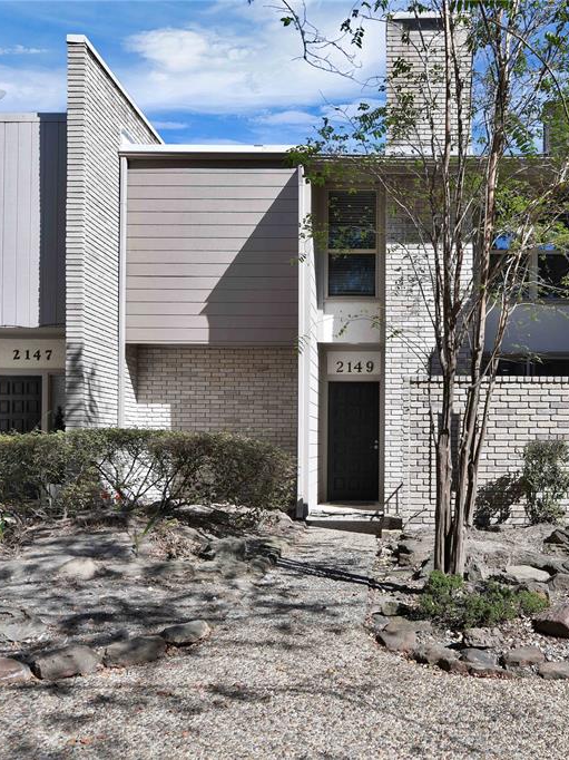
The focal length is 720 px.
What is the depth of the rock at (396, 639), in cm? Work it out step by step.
Edges: (376, 639), (417, 642)
Actual size ≈ 29.8 cm
Size in the image = √((417 - 376)² + (642 - 639)²) = 41 px
Distance = focal length × actual size / size in the image = 720 × 29.8 / 41 = 523.3 cm
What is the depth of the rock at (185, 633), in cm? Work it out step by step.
Edges: (161, 637), (211, 627)
Actual size ≈ 35.2 cm
Size in the image = √((211 - 161)² + (637 - 627)²) = 51 px
Distance = focal length × actual size / size in the image = 720 × 35.2 / 51 = 496.9 cm
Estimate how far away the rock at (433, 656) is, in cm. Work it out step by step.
Edges: (412, 654), (459, 654)
Actual size ≈ 31.6 cm
Size in the image = 459 - 412 = 47 px
Distance = focal length × actual size / size in the image = 720 × 31.6 / 47 = 484.1 cm
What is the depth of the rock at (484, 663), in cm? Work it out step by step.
Edges: (461, 651), (502, 673)
Actual size ≈ 30.3 cm
Size in the image = √((502 - 461)² + (673 - 651)²) = 47 px
Distance = focal length × actual size / size in the image = 720 × 30.3 / 47 = 464.2 cm
